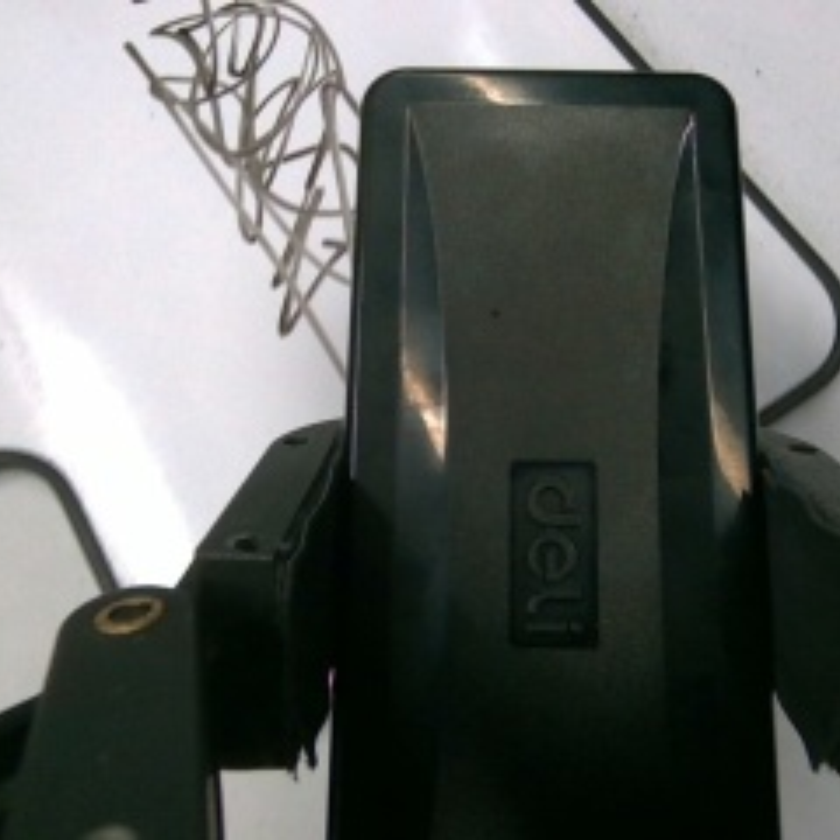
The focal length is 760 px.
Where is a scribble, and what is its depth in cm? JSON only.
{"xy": [257, 99], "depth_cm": 18.5}
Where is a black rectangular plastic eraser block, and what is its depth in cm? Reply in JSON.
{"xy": [551, 691], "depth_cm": 7.2}
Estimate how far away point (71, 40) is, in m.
0.20
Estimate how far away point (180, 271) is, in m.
0.17
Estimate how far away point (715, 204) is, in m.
0.08
